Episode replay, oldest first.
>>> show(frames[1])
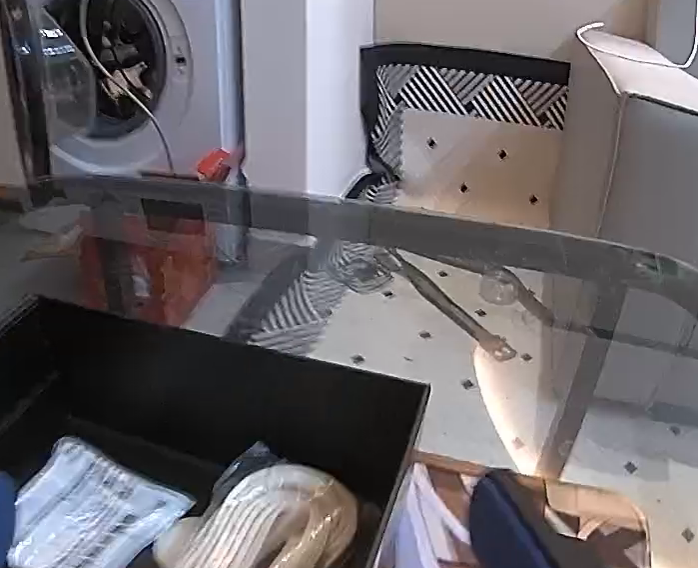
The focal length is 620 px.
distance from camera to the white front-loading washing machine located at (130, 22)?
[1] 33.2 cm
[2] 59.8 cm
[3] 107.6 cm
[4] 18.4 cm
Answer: 3
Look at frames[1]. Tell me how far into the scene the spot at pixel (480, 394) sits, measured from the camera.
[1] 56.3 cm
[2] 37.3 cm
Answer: 2
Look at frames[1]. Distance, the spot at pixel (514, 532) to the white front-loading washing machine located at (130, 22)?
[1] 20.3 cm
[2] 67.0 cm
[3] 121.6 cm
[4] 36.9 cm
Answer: 3
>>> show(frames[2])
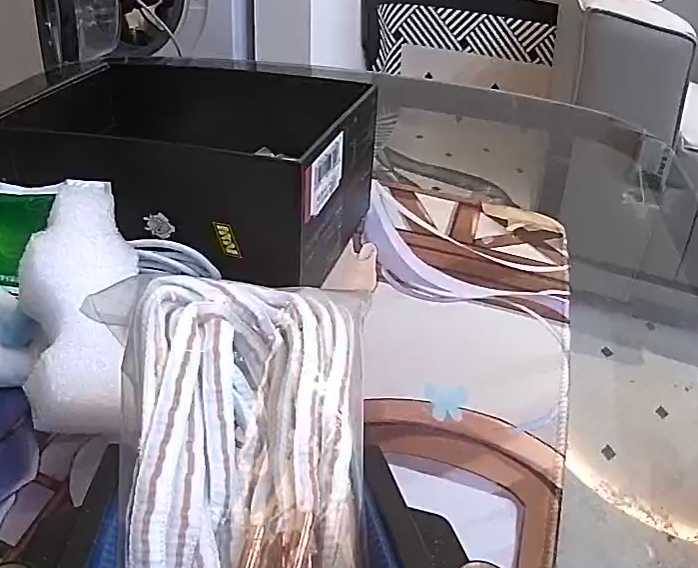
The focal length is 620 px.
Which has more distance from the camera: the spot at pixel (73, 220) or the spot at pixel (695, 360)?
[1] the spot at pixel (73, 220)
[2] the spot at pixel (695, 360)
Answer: 2
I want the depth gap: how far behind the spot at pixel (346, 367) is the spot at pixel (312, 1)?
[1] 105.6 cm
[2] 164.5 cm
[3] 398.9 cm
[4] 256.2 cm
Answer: 1
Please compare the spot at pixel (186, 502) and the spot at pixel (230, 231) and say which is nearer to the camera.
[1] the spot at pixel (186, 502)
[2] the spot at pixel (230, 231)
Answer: 1
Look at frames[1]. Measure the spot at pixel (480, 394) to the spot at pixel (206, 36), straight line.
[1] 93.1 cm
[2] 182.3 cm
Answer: 1
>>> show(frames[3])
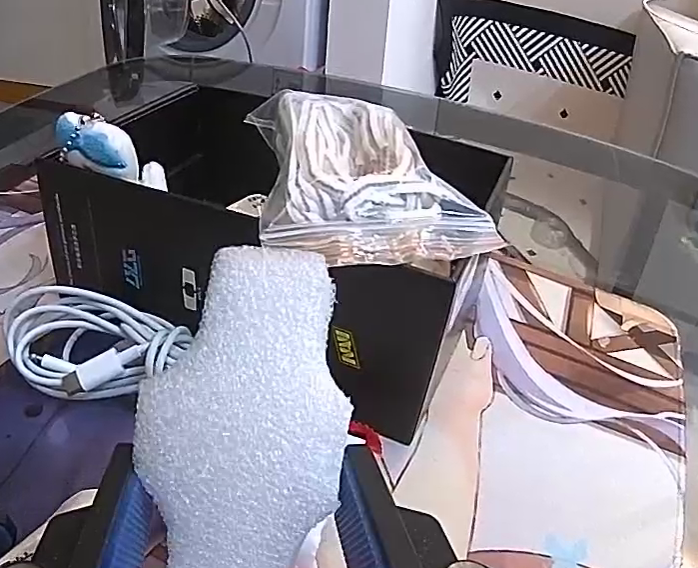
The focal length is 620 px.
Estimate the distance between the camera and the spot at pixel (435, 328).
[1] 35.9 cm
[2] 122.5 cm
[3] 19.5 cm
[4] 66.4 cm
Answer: 3
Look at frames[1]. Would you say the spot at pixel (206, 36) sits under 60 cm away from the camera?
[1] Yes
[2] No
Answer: 2
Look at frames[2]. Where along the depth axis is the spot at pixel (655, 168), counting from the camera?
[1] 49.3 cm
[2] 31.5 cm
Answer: 1
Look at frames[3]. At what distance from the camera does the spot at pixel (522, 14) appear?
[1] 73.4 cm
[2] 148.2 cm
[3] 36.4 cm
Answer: 2
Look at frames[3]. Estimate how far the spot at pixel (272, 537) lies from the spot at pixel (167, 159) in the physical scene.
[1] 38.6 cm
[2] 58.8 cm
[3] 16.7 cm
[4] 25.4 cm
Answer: 4
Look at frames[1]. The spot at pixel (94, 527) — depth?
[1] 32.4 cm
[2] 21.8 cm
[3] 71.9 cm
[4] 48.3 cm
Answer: 2
